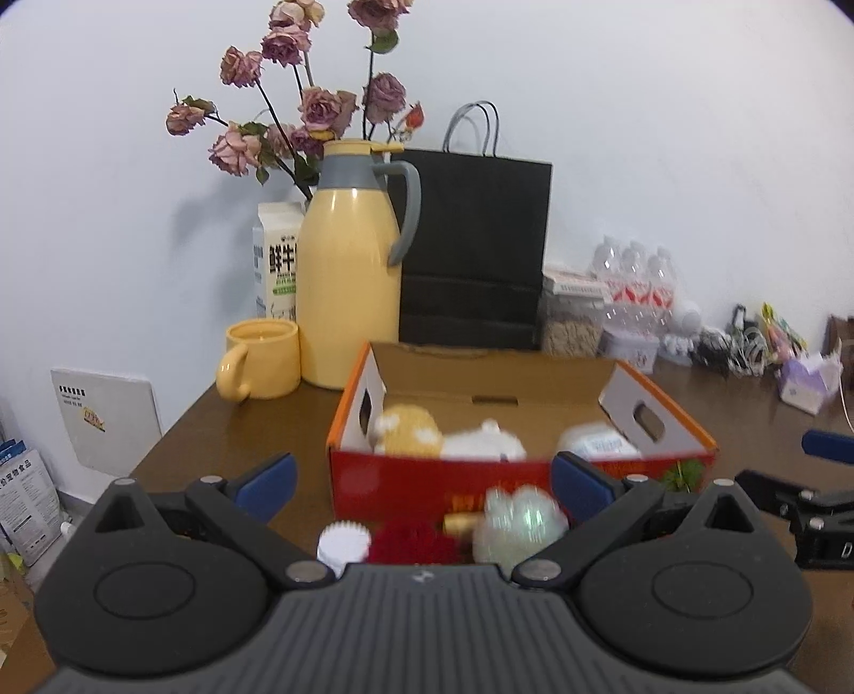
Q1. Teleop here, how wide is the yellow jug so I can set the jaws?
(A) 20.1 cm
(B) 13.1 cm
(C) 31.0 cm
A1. (B)

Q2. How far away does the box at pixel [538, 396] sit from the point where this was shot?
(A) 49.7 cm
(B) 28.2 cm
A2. (A)

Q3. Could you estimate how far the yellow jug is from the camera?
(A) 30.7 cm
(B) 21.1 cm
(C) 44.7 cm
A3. (C)

